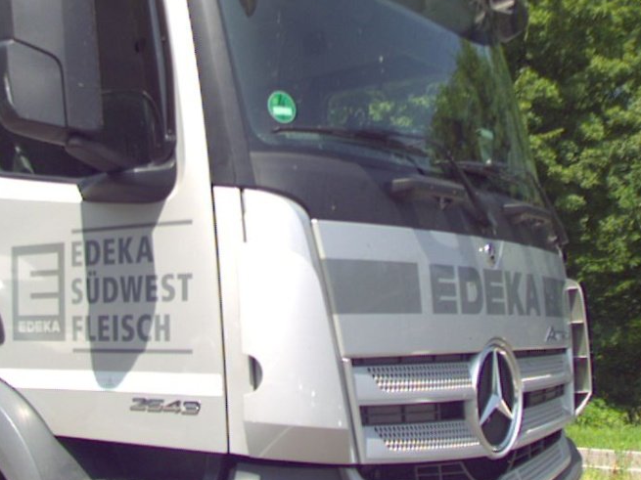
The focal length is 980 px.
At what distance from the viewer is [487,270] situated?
3200 millimetres

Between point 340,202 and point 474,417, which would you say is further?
point 474,417

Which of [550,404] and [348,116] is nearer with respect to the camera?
[348,116]

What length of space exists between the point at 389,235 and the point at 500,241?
0.58m

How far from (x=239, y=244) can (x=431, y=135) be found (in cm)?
82

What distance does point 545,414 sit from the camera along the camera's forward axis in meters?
3.54

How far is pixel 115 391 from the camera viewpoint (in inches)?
106

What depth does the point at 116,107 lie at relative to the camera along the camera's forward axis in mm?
4428

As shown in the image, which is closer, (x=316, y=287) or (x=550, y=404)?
(x=316, y=287)

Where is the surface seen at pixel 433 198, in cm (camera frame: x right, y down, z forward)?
(33, -12, 307)

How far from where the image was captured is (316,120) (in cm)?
264

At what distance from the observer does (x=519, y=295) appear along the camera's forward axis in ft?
10.9

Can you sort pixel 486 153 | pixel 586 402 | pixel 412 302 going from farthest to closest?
pixel 586 402, pixel 486 153, pixel 412 302

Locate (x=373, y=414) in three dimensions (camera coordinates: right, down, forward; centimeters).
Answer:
(14, 46, 262)

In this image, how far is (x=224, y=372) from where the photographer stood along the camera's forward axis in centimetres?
250

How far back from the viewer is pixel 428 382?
278 cm

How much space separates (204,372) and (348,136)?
2.39 feet

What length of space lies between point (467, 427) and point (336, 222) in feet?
2.62

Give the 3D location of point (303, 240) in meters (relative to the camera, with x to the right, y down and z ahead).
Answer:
(-0.05, 0.00, 2.52)

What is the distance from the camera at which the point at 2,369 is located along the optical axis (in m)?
2.80

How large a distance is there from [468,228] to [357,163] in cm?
57

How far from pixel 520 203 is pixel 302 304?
1179 mm

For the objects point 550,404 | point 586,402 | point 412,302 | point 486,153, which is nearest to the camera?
point 412,302
